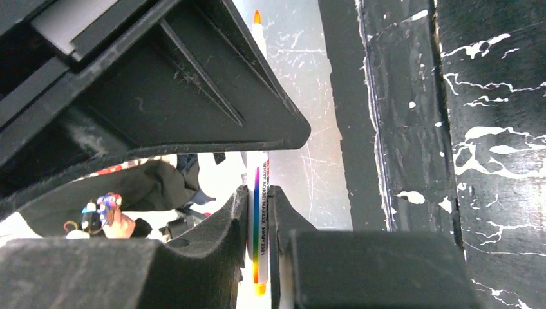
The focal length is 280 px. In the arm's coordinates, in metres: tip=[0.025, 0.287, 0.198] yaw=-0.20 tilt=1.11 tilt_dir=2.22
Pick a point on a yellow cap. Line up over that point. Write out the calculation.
Yellow cap: at (258, 284)
Going straight down, the gripper lands at: (433, 149)
Offset right in the image ~ 0.028 m (measured parallel to the ground, though from here the point appears left of the landing spot)
Offset up in the image ~ -0.033 m
Image right, in the arm's axes = (cos(yaw), sin(yaw)) = (cos(-0.20), sin(-0.20)) = (0.980, -0.199)
Image up, in the arm's axes = (-sin(yaw), cos(yaw)) = (0.199, 0.980)
Move = offset right * image right + offset up * image up = 0.028 * (0.980, -0.199) + (-0.033) * (0.199, 0.980) = (0.021, -0.038) m
Goal = tip + move = (0.025, 0.287) + (0.021, -0.038) = (0.046, 0.249) m
Length of the move = sqrt(0.021**2 + (-0.038)**2) = 0.043 m
Lined up to begin with (within 0.02 m)? 0.043 >= 0.02, so no
